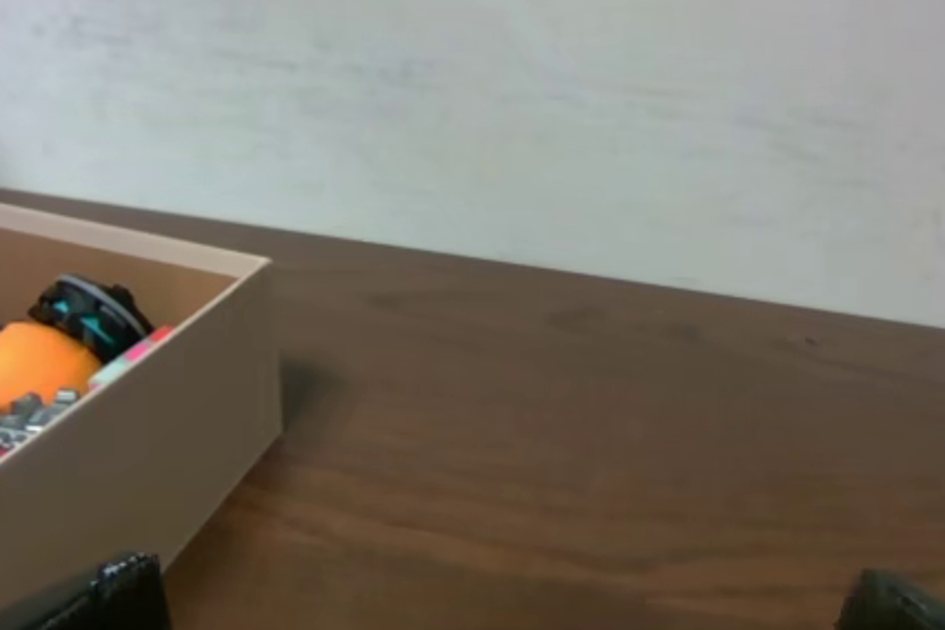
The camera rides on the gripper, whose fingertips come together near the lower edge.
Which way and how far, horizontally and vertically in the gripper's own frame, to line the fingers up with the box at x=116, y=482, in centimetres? 13.8 centimeters left / 7.8 centimeters down
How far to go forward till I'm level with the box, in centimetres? 14.2 centimeters
